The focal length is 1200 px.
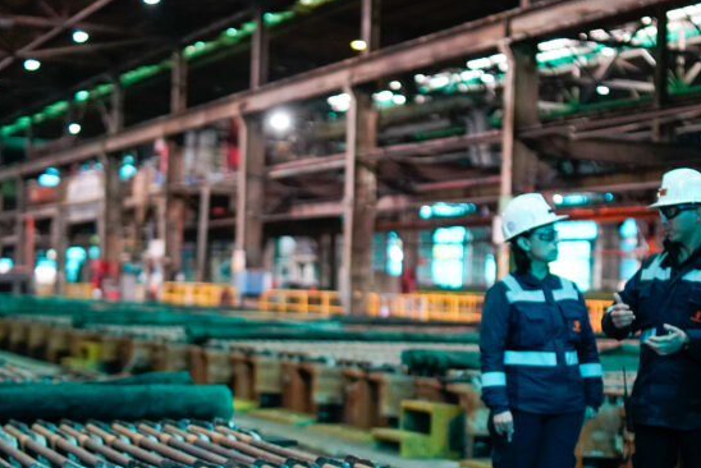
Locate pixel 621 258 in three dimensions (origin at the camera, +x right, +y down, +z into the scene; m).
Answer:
(7.90, 0.75, 35.13)

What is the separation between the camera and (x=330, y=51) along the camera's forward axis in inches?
1167

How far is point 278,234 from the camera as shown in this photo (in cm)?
3557

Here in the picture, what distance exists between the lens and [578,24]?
17.2 meters

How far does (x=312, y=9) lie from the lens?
2601cm

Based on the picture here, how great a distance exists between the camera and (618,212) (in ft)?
72.1

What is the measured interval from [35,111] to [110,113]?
5102mm

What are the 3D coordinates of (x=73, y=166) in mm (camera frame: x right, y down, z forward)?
(-9179, -2198, 39973)

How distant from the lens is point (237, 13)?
2726 centimetres

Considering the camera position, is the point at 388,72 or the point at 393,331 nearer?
the point at 393,331

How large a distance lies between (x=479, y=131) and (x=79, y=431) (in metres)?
23.2

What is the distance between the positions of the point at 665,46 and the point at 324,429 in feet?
38.2

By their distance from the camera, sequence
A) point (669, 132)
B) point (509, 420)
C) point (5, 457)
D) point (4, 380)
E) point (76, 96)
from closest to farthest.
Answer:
point (5, 457) → point (509, 420) → point (4, 380) → point (669, 132) → point (76, 96)

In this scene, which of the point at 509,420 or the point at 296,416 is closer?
the point at 509,420

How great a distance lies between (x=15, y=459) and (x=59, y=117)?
40.3 metres

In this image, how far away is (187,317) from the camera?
1484 centimetres

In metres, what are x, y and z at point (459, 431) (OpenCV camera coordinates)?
(0.75, 1.35, 8.08)

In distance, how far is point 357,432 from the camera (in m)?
8.96

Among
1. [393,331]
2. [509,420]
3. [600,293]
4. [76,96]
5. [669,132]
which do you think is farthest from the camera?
[76,96]

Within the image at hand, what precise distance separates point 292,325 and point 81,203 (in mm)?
23788

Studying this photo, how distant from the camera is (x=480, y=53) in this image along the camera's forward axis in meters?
19.3

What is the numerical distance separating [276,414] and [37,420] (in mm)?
4996

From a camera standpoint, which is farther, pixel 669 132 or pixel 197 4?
pixel 197 4
